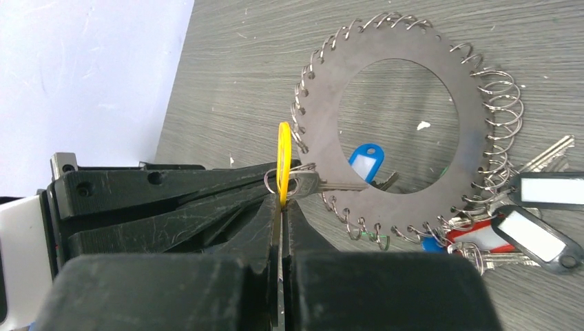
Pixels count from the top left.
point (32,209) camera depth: 14 cm
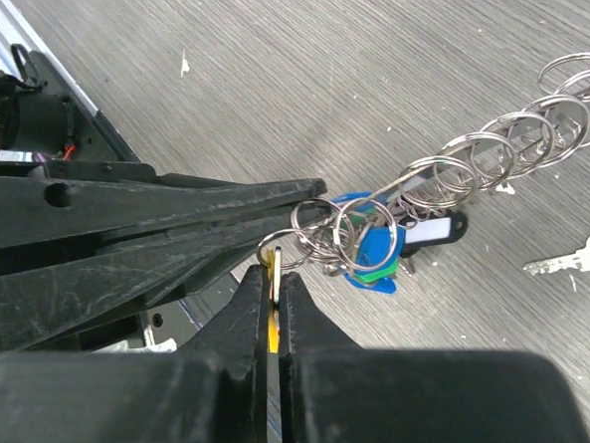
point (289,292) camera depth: 12 cm
